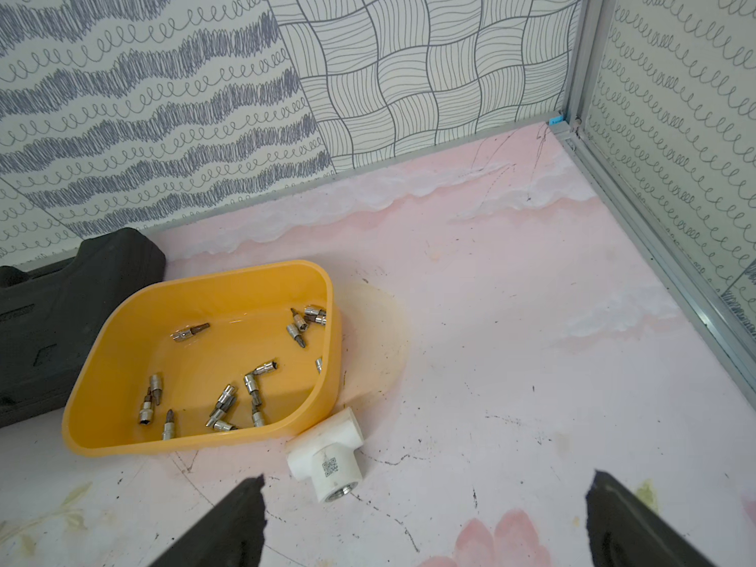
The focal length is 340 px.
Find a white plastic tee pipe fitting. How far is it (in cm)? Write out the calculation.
Pixel: (322, 449)
Edges: (312, 427), (350, 491)
Size in pixels = √((350 − 312)² + (491 − 427)²) = 74 px
Physical size ≈ 5.8 cm
Depth = focal length × physical size / size in pixels = 340 × 5.8 / 74 = 26.6 cm
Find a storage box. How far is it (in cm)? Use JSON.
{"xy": [245, 301], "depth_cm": 39.2}
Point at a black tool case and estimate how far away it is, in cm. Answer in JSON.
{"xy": [21, 322], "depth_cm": 36.7}
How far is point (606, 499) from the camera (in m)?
0.083
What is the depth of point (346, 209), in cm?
48.3
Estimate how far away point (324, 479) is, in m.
0.271
